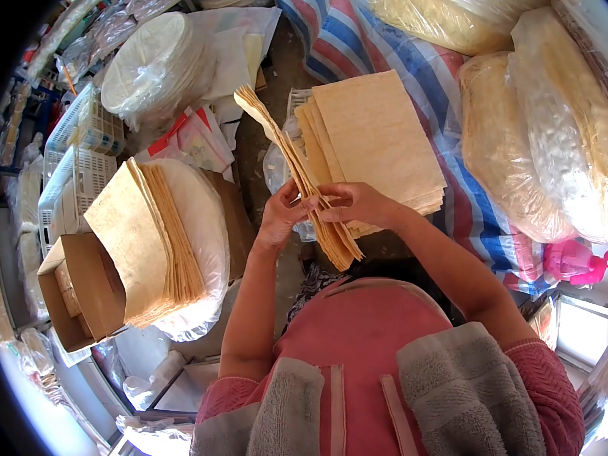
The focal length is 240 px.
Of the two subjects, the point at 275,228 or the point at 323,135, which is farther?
the point at 323,135

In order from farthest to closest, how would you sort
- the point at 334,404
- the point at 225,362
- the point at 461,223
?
the point at 461,223 → the point at 225,362 → the point at 334,404

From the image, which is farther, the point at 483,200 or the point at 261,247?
the point at 483,200

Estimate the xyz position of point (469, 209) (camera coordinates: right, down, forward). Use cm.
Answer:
(61.8, -7.3, 72.3)

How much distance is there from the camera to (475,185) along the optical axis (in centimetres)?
60.2

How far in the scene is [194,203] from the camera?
0.620 metres

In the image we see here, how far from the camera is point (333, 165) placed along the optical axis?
0.644 meters

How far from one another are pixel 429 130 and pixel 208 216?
2.527ft

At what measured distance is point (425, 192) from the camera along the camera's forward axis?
1.990 feet

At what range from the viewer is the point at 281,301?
4.859 feet

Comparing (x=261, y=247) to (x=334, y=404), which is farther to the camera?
(x=261, y=247)

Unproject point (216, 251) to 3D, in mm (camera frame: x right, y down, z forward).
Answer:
(-242, 64, 612)

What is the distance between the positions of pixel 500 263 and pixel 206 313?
41.25 inches

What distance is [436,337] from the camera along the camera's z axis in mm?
169

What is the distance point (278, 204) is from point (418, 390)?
1.070 feet

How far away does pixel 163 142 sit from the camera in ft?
3.487

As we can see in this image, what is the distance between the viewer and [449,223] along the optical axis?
82.6cm

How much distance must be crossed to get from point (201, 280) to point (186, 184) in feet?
0.928

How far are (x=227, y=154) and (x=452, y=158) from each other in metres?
0.985

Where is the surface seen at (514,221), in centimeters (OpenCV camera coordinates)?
(59.9, -2.4, 47.1)

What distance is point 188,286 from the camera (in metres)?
0.575

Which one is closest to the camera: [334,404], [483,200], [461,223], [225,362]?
[334,404]

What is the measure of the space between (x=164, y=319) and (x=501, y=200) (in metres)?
1.108
